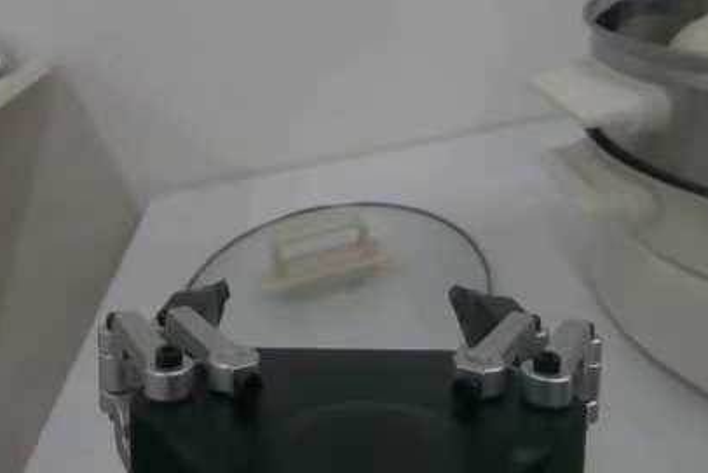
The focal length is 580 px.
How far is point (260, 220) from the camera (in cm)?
65.0
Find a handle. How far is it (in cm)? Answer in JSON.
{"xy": [602, 96], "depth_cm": 31.2}
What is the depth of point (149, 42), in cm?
68.5
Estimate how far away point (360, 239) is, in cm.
49.6
